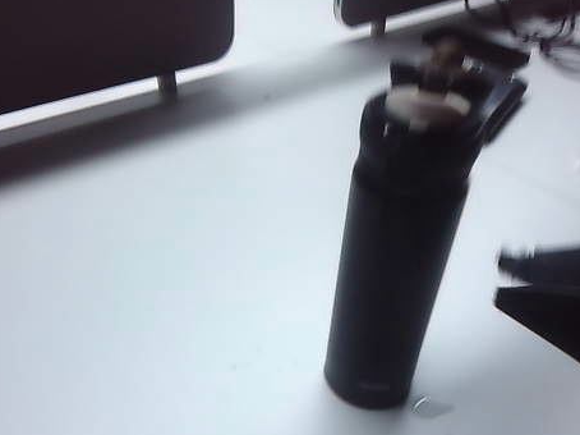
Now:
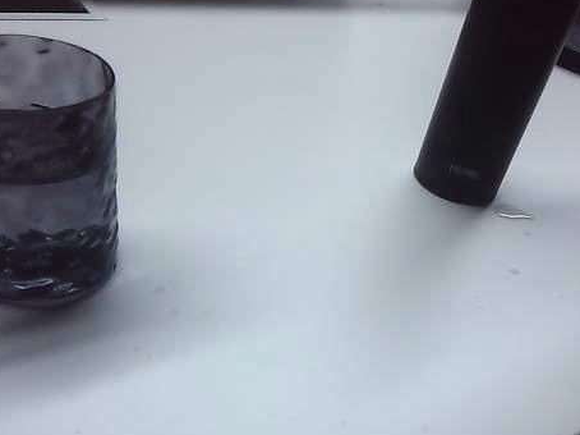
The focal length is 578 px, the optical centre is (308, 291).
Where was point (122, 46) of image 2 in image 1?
out of view
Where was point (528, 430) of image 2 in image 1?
out of view
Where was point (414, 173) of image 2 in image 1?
[325, 377]
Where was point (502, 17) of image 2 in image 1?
[375, 267]
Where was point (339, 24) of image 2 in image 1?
[226, 144]
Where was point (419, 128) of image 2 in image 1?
[324, 293]
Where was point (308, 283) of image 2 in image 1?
out of view
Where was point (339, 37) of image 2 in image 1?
[228, 167]
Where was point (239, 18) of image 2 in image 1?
[118, 171]
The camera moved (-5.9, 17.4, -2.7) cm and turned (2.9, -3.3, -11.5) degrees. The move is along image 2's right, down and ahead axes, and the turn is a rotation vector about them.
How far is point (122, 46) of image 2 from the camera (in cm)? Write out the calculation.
In image 1: out of view, so can't triangulate
Depth ≈ 52.0 cm
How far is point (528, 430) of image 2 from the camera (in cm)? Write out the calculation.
In image 1: out of view, so can't triangulate
Depth ≈ 27.0 cm
